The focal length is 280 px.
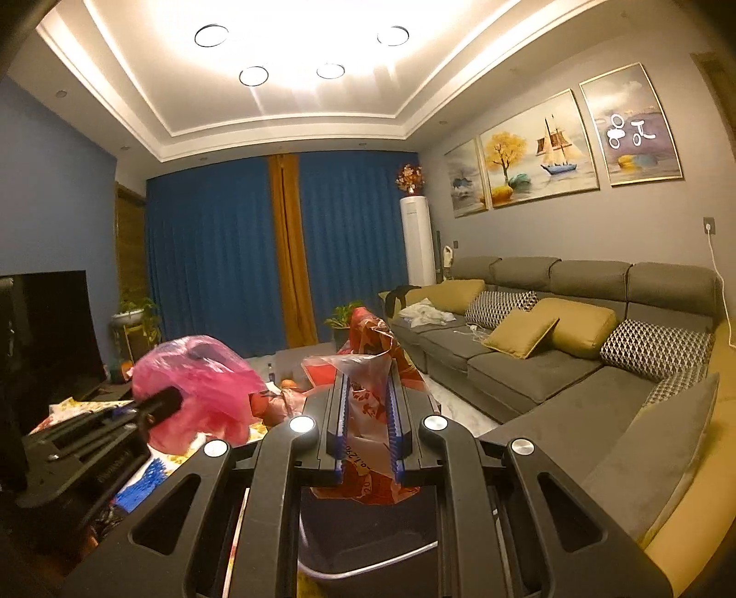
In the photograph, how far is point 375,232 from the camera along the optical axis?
3512mm

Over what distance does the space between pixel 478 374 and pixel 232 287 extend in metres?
2.77

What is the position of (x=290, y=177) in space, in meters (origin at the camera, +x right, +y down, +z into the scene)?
(-0.917, -1.504, 3.166)

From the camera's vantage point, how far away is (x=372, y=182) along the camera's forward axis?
345.3 centimetres

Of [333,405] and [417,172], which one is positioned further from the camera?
[417,172]

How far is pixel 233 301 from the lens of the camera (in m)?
3.09

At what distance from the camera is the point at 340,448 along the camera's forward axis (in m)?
0.07

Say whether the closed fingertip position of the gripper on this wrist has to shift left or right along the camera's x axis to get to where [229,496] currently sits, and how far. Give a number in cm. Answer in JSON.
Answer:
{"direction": "left", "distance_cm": 3.6}

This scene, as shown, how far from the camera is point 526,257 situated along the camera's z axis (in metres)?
2.08

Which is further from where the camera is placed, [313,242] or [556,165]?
[313,242]

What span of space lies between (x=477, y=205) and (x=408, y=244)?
3.448 feet

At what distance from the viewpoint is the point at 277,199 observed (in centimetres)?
314.5

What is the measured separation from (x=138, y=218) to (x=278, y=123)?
2032mm

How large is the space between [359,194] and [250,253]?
1.53 meters

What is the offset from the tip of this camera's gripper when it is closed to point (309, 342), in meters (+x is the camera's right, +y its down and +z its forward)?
(-0.679, 0.461, 3.238)

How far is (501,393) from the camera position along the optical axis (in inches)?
50.98

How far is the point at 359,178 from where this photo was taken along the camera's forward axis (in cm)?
340.6

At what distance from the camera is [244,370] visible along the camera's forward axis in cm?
17.3

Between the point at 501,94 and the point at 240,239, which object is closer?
the point at 501,94

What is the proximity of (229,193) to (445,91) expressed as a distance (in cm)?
264.7

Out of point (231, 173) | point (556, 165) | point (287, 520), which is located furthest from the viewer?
point (231, 173)

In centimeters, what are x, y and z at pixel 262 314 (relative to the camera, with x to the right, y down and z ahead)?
(-121.5, 15.6, 320.4)

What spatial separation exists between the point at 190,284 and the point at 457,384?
300.7 centimetres

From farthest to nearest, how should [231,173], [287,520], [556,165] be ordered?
[231,173] > [556,165] > [287,520]

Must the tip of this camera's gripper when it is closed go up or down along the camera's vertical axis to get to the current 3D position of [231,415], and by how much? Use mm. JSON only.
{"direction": "down", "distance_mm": 36}

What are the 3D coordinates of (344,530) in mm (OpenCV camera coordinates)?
(-36, 382, 361)

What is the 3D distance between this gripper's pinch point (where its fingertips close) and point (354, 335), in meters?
0.02
